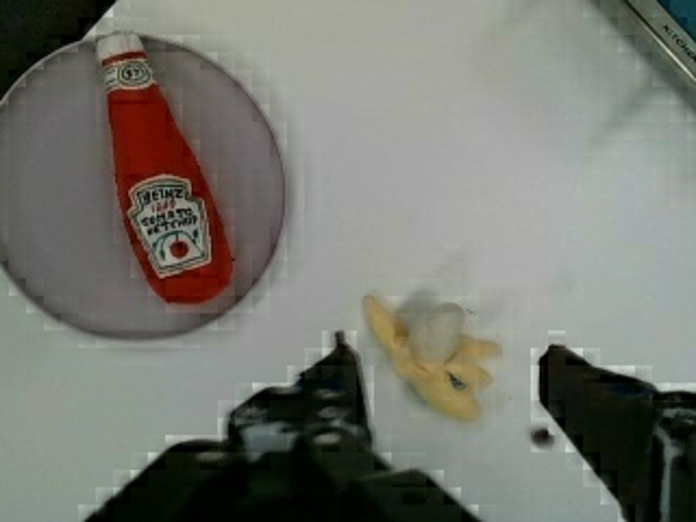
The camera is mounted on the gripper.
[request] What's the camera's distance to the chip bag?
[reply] Can't see any chip bag.
[request] For this image, determine the depth of the banana.
[reply] Approximately 0.548 meters.
[request] Taking depth into account, what's the distance between the surface at column 255, row 462 and the surface at column 640, row 53?
[reply] Approximately 0.569 meters.
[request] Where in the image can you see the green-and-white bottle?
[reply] No green-and-white bottle in this image.
